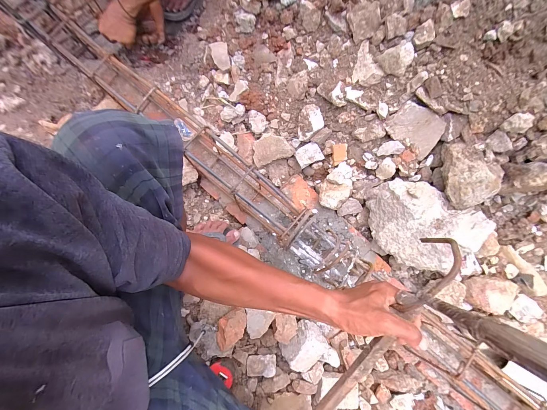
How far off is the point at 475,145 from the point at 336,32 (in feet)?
1.50

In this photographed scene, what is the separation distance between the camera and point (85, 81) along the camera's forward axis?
2.501 feet

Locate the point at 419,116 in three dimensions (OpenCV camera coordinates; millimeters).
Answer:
(372, -227, 618)

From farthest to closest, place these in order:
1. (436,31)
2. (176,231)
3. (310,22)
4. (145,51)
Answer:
(145,51) > (310,22) > (436,31) > (176,231)

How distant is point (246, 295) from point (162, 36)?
88.9 cm

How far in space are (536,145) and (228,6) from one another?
833 millimetres

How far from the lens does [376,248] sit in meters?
0.72

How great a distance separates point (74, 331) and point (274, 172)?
2.024 ft

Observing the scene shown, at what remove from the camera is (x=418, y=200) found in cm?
60.5

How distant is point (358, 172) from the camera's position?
705mm

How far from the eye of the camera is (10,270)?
149 millimetres

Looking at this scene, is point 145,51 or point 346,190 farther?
point 145,51

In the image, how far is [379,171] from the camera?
0.67 m

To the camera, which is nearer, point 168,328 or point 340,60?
point 168,328

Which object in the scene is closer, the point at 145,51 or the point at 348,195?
the point at 348,195

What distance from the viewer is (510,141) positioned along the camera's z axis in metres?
0.55

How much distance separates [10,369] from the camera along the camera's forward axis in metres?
0.14

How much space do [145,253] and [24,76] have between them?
88.9 cm

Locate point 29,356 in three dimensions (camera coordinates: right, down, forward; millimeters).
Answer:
(-154, 96, 153)

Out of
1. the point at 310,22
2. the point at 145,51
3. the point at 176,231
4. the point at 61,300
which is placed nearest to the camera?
the point at 61,300

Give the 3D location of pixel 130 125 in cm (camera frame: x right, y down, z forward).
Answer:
(-17.3, -9.6, 29.2)

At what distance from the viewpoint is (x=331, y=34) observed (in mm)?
668

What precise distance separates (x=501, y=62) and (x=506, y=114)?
12.0 centimetres
